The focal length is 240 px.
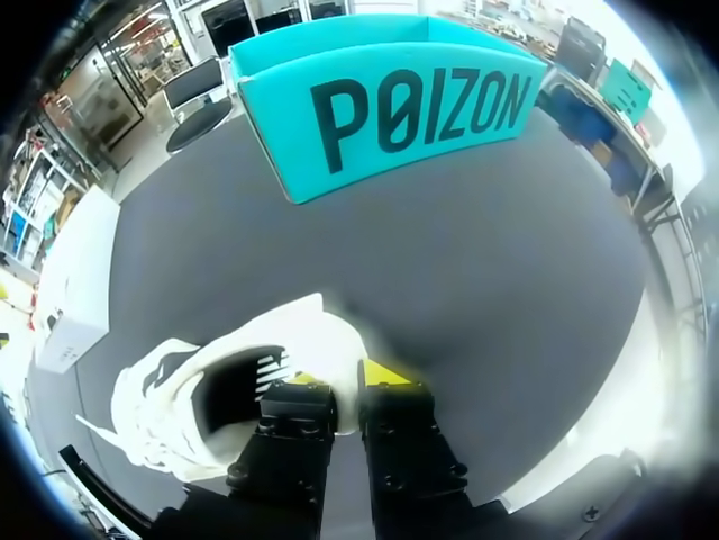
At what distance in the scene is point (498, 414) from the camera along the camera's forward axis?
0.530ft

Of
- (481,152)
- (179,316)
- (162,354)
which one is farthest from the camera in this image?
(481,152)

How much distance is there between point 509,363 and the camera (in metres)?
0.178

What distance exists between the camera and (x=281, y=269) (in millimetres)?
231

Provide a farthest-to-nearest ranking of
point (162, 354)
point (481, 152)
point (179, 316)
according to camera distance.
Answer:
1. point (481, 152)
2. point (179, 316)
3. point (162, 354)

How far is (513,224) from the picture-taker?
0.228 meters

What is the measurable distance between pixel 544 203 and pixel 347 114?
28.0 cm

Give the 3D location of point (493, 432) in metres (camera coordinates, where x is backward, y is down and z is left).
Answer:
(-0.155, 0.150, -0.134)

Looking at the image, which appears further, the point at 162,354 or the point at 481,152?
the point at 481,152

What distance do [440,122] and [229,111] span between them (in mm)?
989

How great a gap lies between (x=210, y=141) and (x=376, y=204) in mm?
355

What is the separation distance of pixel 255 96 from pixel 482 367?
0.293 metres

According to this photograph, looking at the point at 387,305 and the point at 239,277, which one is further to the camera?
the point at 239,277

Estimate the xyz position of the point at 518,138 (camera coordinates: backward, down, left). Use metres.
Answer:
(-0.284, -0.231, -0.288)

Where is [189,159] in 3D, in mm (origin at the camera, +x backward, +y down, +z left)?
(-331, -213, 305)

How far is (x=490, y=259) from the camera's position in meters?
0.216

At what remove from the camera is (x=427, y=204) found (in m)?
0.244

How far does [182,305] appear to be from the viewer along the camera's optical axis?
0.743ft

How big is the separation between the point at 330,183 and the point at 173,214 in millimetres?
253

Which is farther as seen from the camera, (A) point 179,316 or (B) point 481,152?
(B) point 481,152

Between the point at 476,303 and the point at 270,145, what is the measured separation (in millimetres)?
236

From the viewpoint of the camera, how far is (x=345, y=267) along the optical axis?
226mm

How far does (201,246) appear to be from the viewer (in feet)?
0.828
